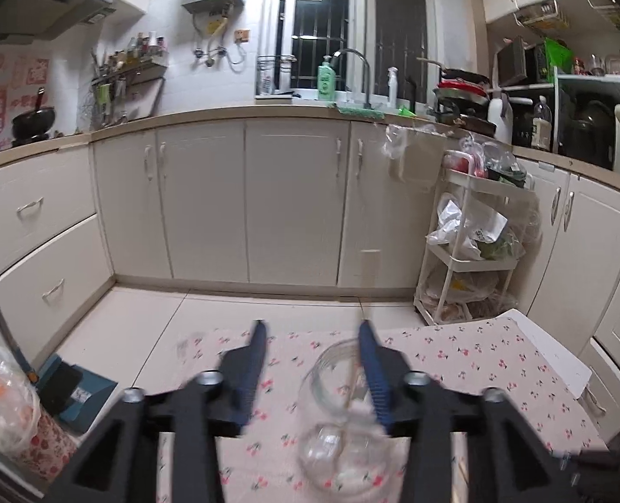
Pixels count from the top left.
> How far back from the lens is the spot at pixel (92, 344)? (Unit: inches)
Around 29.6 in.
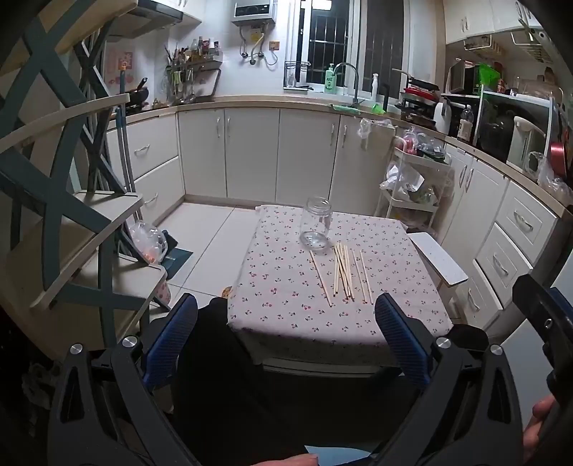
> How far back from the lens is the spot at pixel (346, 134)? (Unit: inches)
Around 48.4 in.
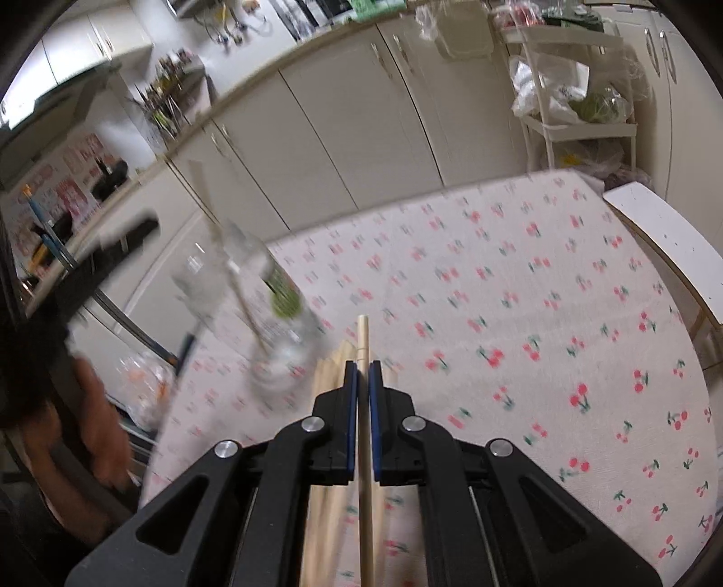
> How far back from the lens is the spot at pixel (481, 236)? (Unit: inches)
Around 9.2 in.
